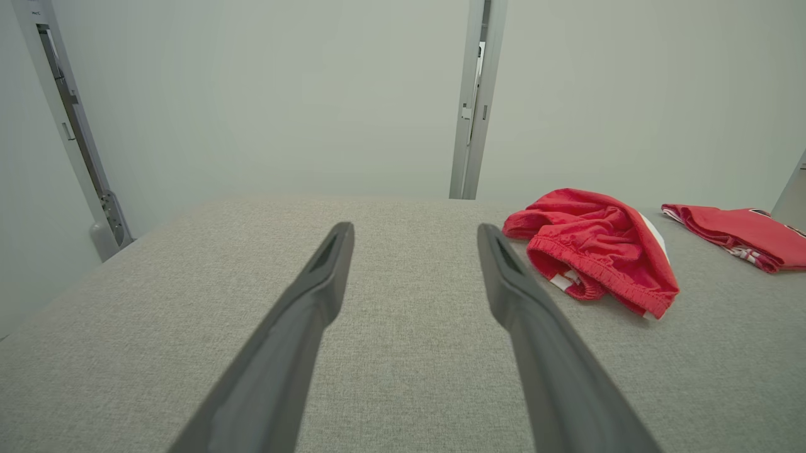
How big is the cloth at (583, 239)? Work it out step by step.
Actual size: about 19.3 cm
Edges: (533, 203), (672, 302)
Apparent size = sqrt((672 - 533)^2 + (302 - 203)^2) = 171 px
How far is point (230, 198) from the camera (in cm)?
52.8
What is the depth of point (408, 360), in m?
0.25
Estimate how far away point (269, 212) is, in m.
0.47
